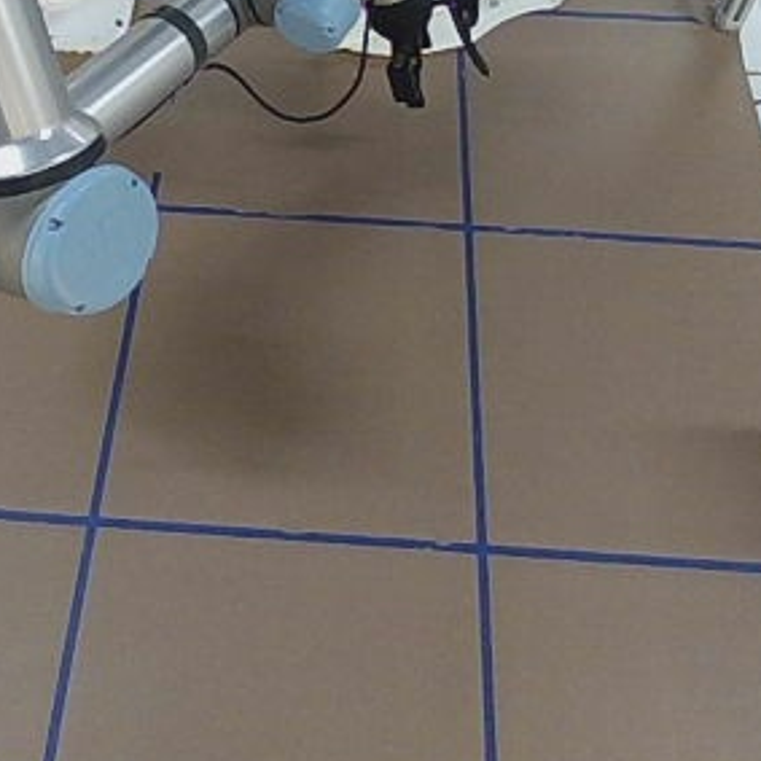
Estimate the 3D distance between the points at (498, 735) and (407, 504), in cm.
22.8
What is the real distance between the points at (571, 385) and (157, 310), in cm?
48.0
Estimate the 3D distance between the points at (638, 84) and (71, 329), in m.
0.838
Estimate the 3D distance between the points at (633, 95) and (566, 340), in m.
0.415
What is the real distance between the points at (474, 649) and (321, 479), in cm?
22.1
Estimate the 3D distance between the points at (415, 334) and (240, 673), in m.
0.414
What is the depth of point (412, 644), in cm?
95.3
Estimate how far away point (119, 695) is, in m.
0.927
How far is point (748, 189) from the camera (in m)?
1.268
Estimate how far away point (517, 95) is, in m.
1.366
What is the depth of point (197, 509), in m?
1.026
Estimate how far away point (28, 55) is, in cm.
69.2
